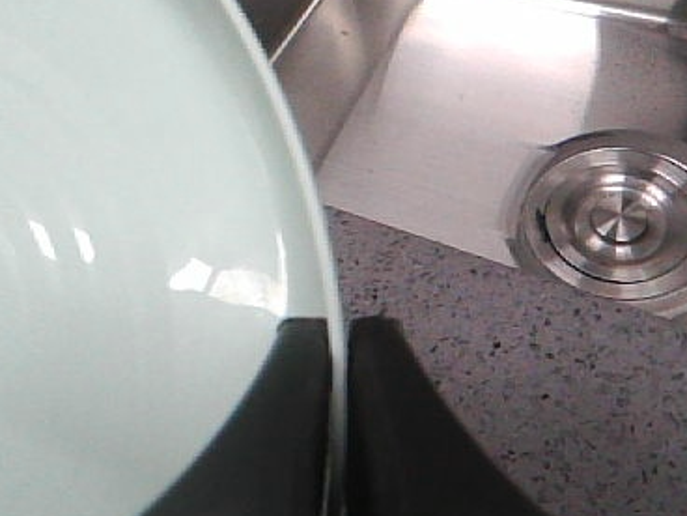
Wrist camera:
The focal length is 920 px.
What's the z-distance of the surface at (398,382) from the camera? 10.0 centimetres
Point to the round drain, then give the depth in centimeters. (624,217), 58.1 centimetres
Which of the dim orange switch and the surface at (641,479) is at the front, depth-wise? No dim orange switch in view, so I can't say.
